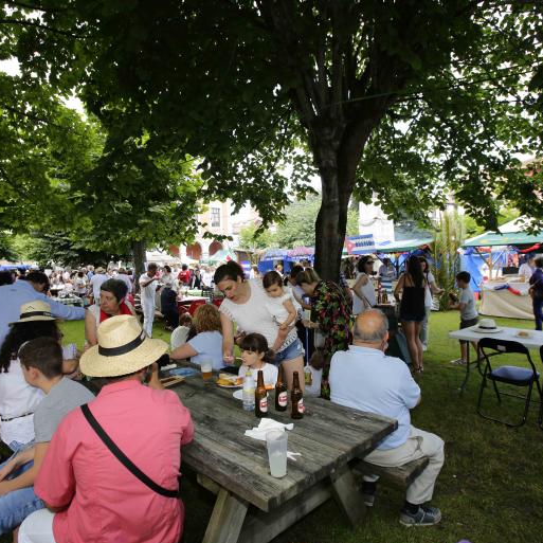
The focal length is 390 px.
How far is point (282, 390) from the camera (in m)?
2.824
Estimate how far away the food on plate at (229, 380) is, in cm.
346.9
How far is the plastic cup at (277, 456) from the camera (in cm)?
201.4
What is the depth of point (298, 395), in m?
2.697
